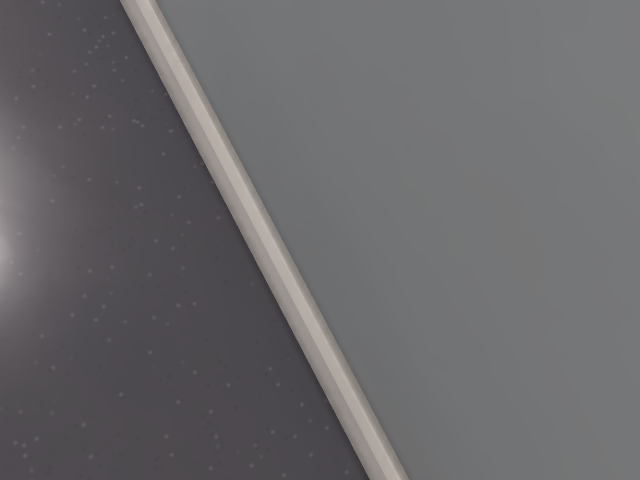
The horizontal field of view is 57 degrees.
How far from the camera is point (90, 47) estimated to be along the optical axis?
624 millimetres

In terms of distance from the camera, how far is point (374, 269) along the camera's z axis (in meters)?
0.327

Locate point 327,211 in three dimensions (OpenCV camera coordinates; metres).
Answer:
(0.005, -0.017, 0.357)

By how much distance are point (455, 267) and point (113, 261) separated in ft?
1.408

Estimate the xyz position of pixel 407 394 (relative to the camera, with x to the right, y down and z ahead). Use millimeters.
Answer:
(56, 100, 379)

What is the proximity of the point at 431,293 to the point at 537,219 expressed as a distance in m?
0.102

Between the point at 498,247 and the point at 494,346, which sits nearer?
the point at 498,247

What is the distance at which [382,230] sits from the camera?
0.290 m

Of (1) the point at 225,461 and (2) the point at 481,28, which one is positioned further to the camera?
(1) the point at 225,461

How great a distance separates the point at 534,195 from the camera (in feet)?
0.561

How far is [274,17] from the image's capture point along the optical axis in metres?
0.292

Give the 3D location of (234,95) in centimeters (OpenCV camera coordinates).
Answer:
(-6.3, -10.7, 43.5)

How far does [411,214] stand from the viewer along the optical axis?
25.2cm

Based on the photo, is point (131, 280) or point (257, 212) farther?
point (131, 280)

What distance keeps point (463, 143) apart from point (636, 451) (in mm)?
110

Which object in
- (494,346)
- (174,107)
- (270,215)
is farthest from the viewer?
(174,107)

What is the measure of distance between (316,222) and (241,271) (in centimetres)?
22.8

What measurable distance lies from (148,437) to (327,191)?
1.120 ft

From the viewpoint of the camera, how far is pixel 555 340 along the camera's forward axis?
195 millimetres

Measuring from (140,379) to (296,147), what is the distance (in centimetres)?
31.9

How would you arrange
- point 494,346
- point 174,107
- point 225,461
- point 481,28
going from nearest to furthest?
point 481,28 < point 494,346 < point 225,461 < point 174,107

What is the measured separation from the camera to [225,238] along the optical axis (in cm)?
60.4

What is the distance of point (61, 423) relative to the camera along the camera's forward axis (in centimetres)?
54.0
